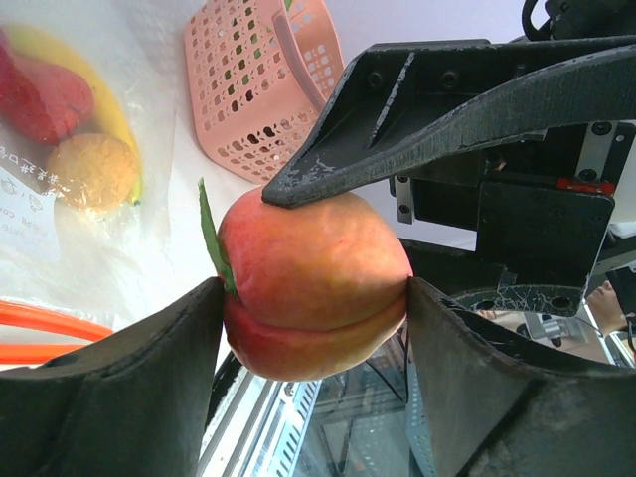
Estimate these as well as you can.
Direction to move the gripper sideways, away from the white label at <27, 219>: right.
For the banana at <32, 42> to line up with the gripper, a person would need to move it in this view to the right.
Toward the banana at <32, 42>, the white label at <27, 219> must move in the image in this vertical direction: up.
